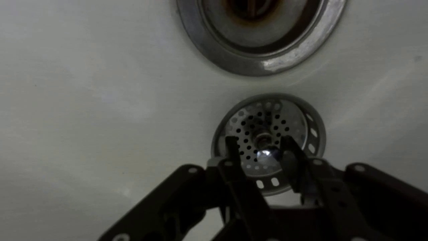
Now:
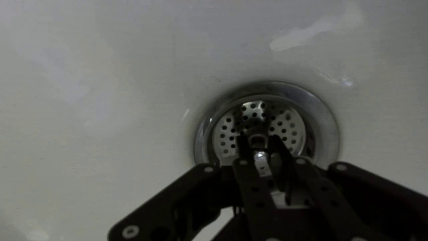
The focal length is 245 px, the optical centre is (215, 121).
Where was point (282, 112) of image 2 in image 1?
moved
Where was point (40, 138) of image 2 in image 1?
[26, 62]
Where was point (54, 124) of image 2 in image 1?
[31, 40]
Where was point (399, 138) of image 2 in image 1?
out of view
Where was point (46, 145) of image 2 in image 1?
[34, 69]
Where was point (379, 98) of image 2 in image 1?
out of view
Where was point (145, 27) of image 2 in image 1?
out of view
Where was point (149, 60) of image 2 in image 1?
out of view
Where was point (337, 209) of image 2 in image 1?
on the gripper
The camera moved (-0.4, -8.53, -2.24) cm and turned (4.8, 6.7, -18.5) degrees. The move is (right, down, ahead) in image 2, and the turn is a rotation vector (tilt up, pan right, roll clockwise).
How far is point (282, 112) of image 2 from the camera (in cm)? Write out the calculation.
Match in image 1: it moved, so can't triangulate
Depth ~ 18.1 cm
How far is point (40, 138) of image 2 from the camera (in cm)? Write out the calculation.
Match in image 1: (26, 62)
Lens distortion: small
Without the rotation = (26, 62) rotated by (-4.8, -6.7, 18.5) degrees = (11, 13)
Shift in y = 13 - 138 = -125 px
Pixels from centre = 13 - 121 = -108 px
Depth = (focal length * move down - pixels from centre * move ahead) / shift = (245 * (-8.53) - (-108) * (-2.24)) / (-125) = (-2089.85 - 241.92) / (-125) = -2331.77 / (-125) = 18.7 cm
